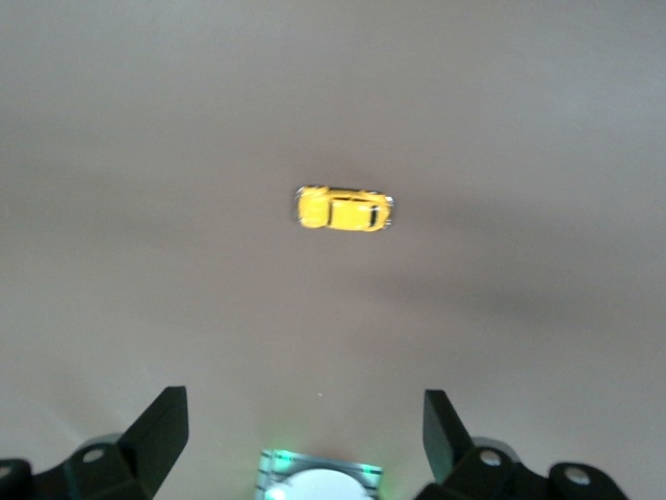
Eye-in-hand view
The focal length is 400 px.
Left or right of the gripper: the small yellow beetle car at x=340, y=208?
right
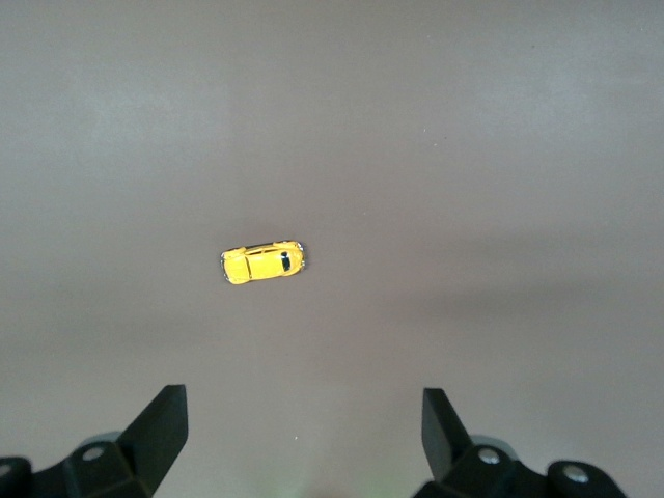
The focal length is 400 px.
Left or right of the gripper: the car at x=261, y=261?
left
